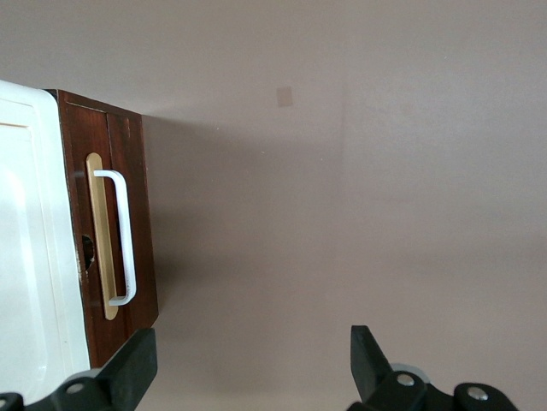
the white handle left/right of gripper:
left
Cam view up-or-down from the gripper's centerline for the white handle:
up
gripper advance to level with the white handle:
24.0 cm
